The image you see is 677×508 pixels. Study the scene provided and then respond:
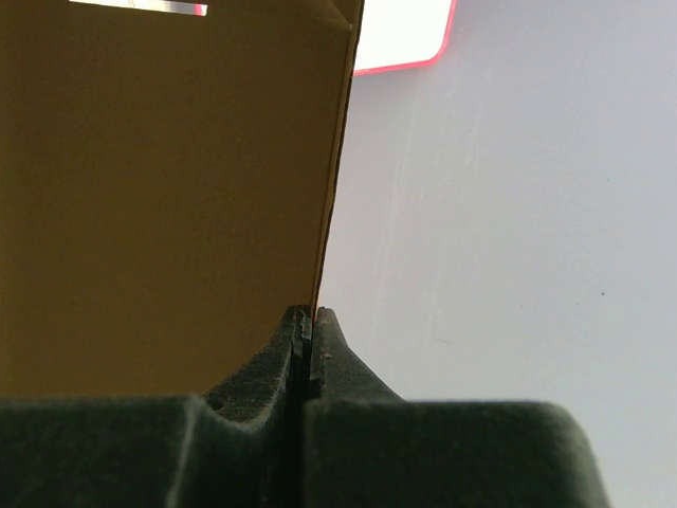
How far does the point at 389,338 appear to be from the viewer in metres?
0.57

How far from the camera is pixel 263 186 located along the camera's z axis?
193 millimetres

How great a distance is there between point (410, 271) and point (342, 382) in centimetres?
49.5

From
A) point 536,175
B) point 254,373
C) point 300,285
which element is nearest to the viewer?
point 254,373

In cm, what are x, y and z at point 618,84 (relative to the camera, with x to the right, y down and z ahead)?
(32.2, -19.5, 52.9)

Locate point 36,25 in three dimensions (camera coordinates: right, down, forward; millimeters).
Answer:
(-133, -100, 197)

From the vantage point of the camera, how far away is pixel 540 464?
30mm

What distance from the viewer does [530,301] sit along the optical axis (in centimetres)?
55.3

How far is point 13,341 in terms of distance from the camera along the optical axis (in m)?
0.22

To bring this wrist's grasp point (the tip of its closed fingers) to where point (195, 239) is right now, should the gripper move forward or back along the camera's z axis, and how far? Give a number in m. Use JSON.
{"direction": "forward", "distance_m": 0.050}

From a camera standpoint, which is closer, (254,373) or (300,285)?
(254,373)

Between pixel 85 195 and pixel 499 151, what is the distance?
0.48 m

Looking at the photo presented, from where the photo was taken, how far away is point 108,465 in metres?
0.03

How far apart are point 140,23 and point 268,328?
0.14 m

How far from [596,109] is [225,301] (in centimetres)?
52.0

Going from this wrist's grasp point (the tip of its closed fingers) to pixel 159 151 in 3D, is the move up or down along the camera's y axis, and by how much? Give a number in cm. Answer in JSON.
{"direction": "up", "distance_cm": 6.4}

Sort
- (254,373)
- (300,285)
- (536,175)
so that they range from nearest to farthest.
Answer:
(254,373)
(300,285)
(536,175)

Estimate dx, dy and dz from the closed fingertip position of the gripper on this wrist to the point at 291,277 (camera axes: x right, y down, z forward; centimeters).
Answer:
(-1.2, -1.0, 4.0)

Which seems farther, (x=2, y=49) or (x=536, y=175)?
(x=536, y=175)

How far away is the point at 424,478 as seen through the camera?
2.9cm

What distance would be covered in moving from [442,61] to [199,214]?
0.46 meters

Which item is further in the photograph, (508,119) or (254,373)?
(508,119)

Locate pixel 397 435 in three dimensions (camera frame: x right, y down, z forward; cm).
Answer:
(0.4, 1.2, 3.1)

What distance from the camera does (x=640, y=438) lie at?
53.6 cm

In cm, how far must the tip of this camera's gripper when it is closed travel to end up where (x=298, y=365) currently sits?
5.7

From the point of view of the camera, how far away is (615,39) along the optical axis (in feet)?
1.73

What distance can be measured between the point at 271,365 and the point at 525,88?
0.56m
